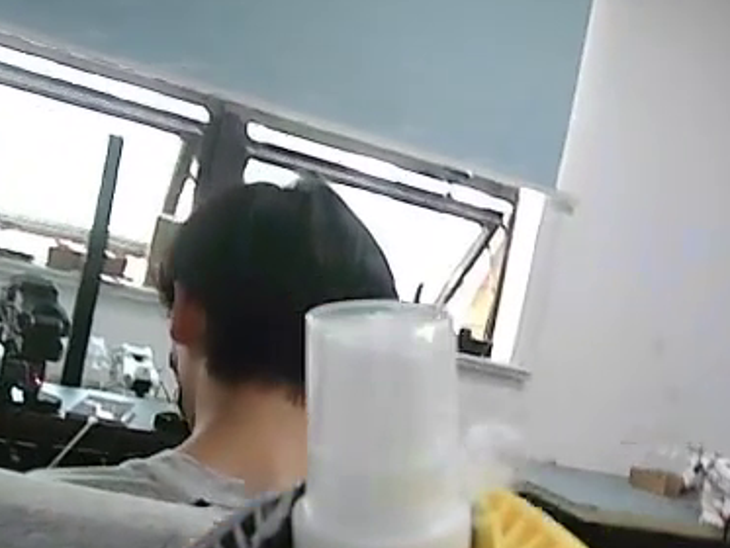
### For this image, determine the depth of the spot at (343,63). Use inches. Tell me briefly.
The z-distance from the camera to the spot at (343,63) is 93.3 inches.

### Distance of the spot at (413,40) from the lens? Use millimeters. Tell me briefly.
The spot at (413,40) has a depth from the camera of 2427 millimeters.

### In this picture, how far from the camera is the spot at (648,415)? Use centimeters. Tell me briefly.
Seen from the camera, the spot at (648,415) lies at a depth of 279.3 centimeters.

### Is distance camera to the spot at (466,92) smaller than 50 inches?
no

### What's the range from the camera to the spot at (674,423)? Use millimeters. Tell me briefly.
The distance between the lens and the spot at (674,423) is 2825 millimeters.

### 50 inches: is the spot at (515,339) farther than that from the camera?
yes

